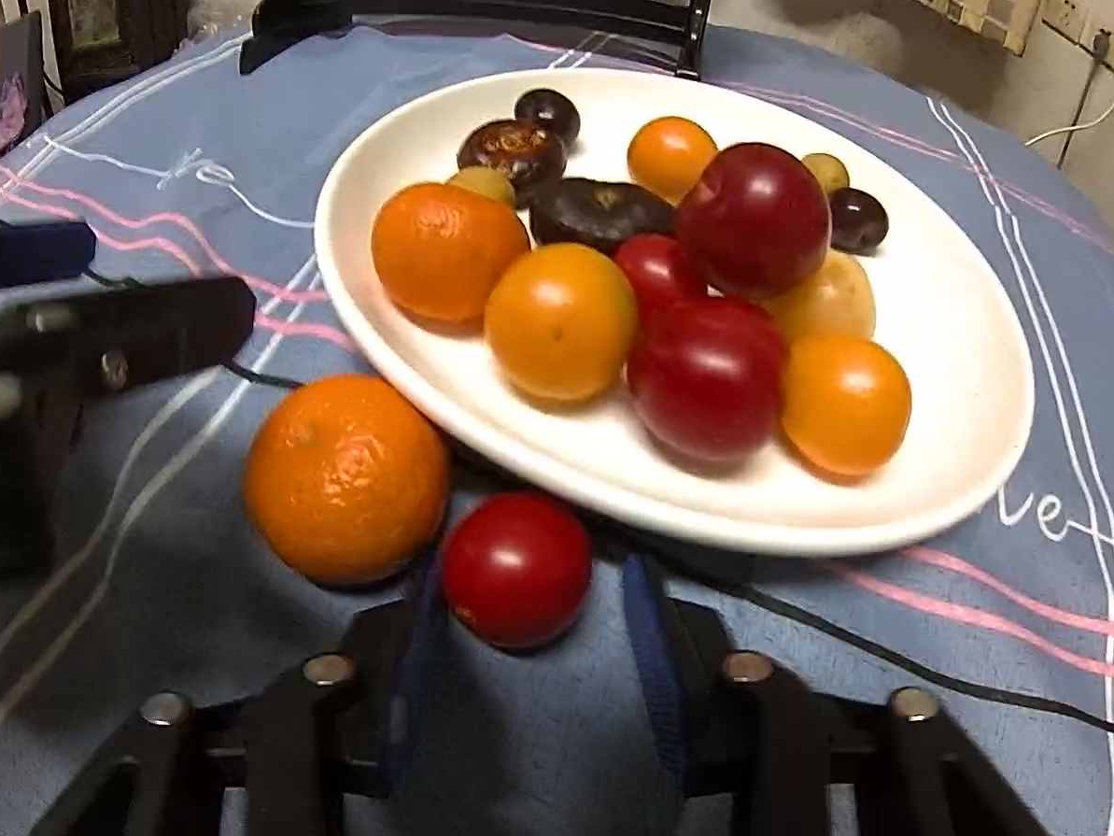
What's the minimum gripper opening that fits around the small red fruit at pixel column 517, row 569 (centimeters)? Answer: ~2.9 centimeters
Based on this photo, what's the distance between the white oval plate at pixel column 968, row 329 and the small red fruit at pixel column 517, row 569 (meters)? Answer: ~0.188 meters
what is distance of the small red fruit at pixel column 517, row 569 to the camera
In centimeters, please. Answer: ~10.4 centimeters
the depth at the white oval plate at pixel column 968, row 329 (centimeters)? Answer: ~17.0 centimeters
